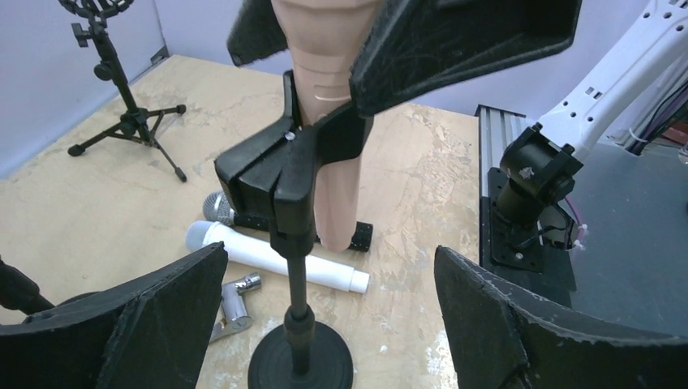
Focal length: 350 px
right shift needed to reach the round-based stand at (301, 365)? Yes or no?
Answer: No
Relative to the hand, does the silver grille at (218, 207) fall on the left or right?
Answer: In this image, the silver grille at (218, 207) sits on the gripper's left.
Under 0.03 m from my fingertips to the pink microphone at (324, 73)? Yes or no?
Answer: No
